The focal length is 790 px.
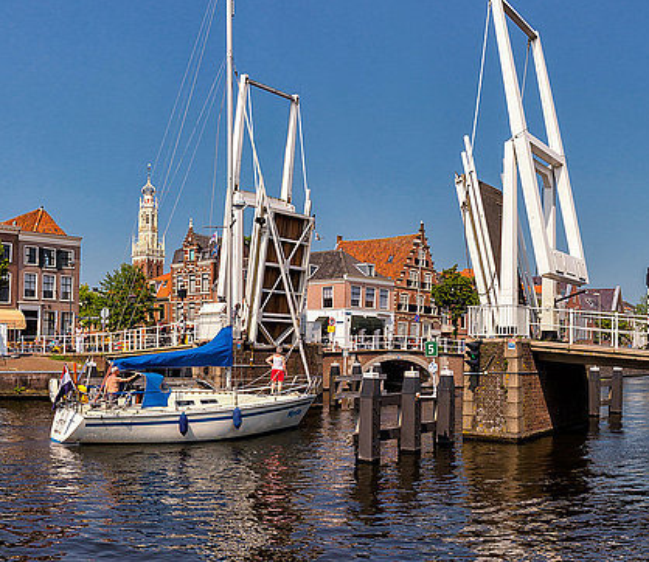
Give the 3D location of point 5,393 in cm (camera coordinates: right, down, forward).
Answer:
(-1755, 619, 4396)

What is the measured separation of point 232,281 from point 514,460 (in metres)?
19.4

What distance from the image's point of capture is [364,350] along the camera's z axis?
4883 cm

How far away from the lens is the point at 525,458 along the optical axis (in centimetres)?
2517

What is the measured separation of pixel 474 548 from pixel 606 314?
13795mm

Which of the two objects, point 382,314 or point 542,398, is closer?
point 542,398

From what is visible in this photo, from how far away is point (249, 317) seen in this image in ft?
132

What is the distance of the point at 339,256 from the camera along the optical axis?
242ft

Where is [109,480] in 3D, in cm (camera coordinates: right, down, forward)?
(-599, 555, 2232)

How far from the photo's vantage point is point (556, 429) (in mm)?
31090

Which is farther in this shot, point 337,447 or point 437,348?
point 437,348

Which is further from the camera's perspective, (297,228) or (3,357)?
(3,357)

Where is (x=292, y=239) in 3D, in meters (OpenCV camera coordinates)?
(-1.68, -2.18, 41.83)

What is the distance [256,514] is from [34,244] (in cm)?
5630

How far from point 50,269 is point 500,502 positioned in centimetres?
5811

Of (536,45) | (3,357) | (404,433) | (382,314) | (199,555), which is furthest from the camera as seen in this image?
(382,314)

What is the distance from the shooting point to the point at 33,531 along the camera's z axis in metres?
16.7

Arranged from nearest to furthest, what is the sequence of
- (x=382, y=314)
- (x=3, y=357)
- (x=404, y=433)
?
(x=404, y=433)
(x=3, y=357)
(x=382, y=314)

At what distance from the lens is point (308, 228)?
42587 mm

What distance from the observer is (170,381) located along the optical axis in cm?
3153

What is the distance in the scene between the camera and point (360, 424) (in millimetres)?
24110

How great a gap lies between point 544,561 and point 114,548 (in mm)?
8140

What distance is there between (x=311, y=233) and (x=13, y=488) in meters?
24.4
